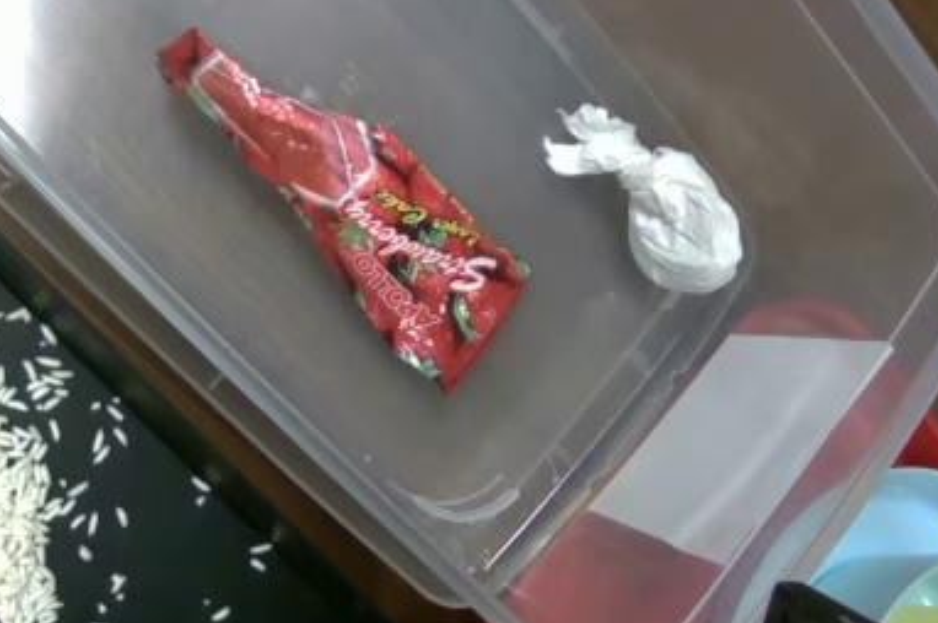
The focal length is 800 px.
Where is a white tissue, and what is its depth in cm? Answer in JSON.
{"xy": [686, 246], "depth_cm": 27.3}
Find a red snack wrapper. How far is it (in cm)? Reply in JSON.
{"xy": [430, 275], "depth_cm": 26.0}
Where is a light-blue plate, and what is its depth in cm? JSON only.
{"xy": [931, 516], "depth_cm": 32.8}
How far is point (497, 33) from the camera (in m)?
0.288
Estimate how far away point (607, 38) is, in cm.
29.3
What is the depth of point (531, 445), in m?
0.283
